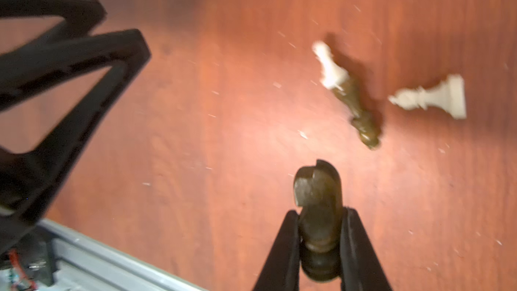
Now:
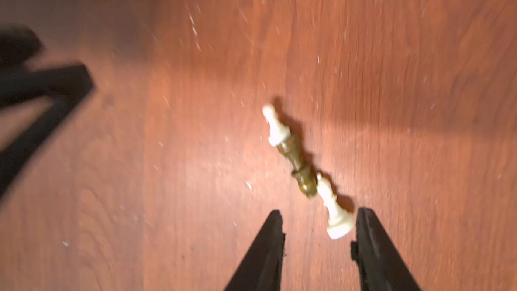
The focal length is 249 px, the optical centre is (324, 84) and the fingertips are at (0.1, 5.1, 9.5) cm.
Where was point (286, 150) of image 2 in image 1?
[343, 93]
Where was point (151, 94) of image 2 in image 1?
[202, 41]
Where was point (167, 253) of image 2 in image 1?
[229, 199]
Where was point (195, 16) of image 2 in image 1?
out of view
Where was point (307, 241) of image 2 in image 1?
[368, 198]
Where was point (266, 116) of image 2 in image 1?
[318, 55]
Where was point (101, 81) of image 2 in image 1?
[157, 31]
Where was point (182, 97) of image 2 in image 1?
[231, 42]
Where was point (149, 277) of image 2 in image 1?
[215, 219]
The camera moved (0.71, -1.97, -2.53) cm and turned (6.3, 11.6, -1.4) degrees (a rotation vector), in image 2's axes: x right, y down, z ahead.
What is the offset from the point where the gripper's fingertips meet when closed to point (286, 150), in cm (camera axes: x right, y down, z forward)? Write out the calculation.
Match in image 1: (343, 93)
Lens distortion: small, but non-square pixels can throw off triangulation
Depth by eye ≈ 16.2 cm
Right of the camera ≈ -2.5 cm
Down from the camera ≈ 4.0 cm
Offset = (right, down, depth) - fingertips = (-2.5, 4.0, 16.2) - (0.1, 5.1, 9.5) = (-2.6, -1.1, 6.7) cm
Is that point where the fingertips would close? no
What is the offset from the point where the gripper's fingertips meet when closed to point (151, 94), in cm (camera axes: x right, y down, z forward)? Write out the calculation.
Match in image 1: (202, 41)
Lens distortion: small, but non-square pixels can throw off triangulation
Depth by eye ≈ 18.5 cm
Right of the camera = (x - centre x) * depth / focal length = (151 - 324) * 18.5 / 249 = -12.9 cm
Down from the camera = (y - centre y) * depth / focal length = (94 - 84) * 18.5 / 249 = 0.7 cm
Offset = (right, down, depth) - fingertips = (-12.9, 0.7, 18.5) - (0.1, 5.1, 9.5) = (-13.0, -4.4, 9.0) cm
Is that point where the fingertips would close? no
